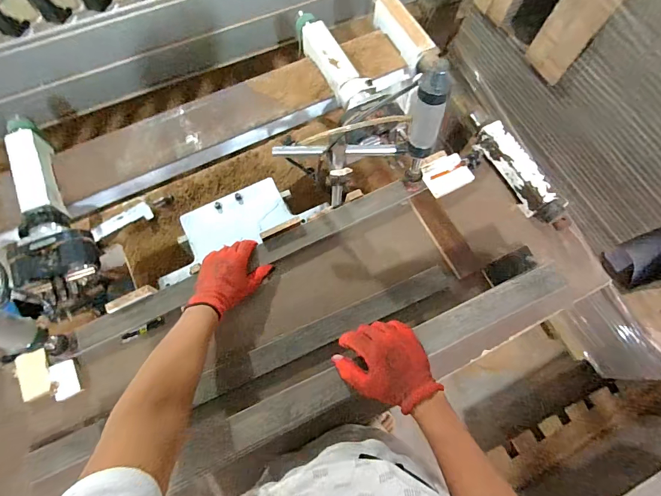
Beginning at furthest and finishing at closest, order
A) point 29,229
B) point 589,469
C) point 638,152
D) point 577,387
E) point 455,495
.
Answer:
point 577,387 > point 589,469 > point 638,152 > point 29,229 > point 455,495

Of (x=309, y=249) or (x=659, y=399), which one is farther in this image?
(x=659, y=399)

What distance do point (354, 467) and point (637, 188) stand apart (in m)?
1.016

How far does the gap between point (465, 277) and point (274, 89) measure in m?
0.631

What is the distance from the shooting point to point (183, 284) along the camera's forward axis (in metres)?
0.704

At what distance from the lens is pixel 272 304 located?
0.697m

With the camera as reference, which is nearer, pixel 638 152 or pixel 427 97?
pixel 427 97

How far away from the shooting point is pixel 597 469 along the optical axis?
3.748 feet

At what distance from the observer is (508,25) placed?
1063mm

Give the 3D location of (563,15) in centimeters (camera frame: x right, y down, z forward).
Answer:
(58.4, -58.2, 92.2)

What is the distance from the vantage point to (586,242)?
45.51 inches

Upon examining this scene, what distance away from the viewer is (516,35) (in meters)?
1.058

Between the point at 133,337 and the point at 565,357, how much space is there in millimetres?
1507

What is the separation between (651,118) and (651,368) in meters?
0.749

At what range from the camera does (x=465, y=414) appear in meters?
1.449

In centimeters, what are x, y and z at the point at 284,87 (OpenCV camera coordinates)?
(-11.5, -39.6, 90.7)

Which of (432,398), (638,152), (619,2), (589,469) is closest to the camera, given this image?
(432,398)

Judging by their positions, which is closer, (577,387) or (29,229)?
(29,229)

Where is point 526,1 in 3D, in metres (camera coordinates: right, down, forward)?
(0.528, -0.664, 0.989)

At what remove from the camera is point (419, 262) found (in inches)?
28.93

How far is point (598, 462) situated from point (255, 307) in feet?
4.039

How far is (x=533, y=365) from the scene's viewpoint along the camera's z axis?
145.6 cm

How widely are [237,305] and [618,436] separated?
134.7cm
